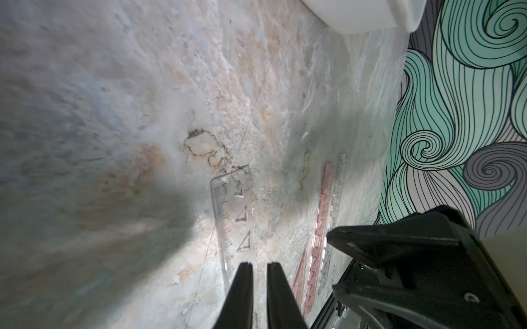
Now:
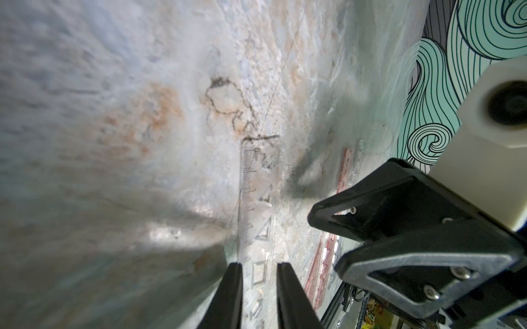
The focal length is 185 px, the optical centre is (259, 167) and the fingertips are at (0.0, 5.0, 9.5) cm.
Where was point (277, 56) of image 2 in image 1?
[246, 103]
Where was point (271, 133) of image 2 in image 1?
[244, 163]
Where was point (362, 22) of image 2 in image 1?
[332, 54]
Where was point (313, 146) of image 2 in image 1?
[289, 167]
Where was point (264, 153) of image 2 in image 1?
[238, 180]
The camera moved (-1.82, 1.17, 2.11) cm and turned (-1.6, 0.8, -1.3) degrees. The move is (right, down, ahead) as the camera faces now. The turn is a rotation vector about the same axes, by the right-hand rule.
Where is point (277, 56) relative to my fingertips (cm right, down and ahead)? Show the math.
Match in image 1: (246, 103)
Lens distortion: small
Without the rotation = (246, 103) rotated by (1.6, -0.8, 1.3) degrees = (245, 97)
Parallax in y = 97 - 56 = 41 px
Pixels from centre = 97 - 167 = -70 px
Depth = (focal length · move down - pixels from centre · move ahead) / parallax = (185 · 1.17 - (-70) · 2.11) / 41 = (216.45 - (-147.7)) / 41 = 364.15 / 41 = 8.9 cm
Right of the camera ≈ 0.9 cm
Down from the camera ≈ -5.0 cm
From the fingertips = (right, down, depth) - fingertips = (0.9, -5.0, 8.9) - (0.0, 5.0, 9.5) = (0.9, -10.0, -0.6) cm
Between the fingers? no
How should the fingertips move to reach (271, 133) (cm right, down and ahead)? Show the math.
Match in image 1: (244, 163)
Lens distortion: small
Without the rotation = (244, 163) rotated by (1.6, -0.8, 1.3) degrees = (242, 157)
Parallax in x = 242 - 271 = -29 px
Pixels from centre = 242 - 259 = -17 px
Depth = (focal length · move right - pixels from centre · move ahead) / parallax = (185 · (-1.82) - (-17) · 2.11) / (-29) = (-336.7 - (-35.87)) / (-29) = -300.83 / (-29) = 10.4 cm
Right of the camera = (x - centre x) · depth / focal length = (271 - 259) · 10.4 / 185 = 0.7 cm
Down from the camera = (y - centre y) · depth / focal length = (133 - 167) · 10.4 / 185 = -1.9 cm
From the fingertips = (right, down, depth) - fingertips = (0.7, -1.9, 10.4) - (0.0, 5.0, 9.5) = (0.7, -6.9, 0.9) cm
Between the fingers? no
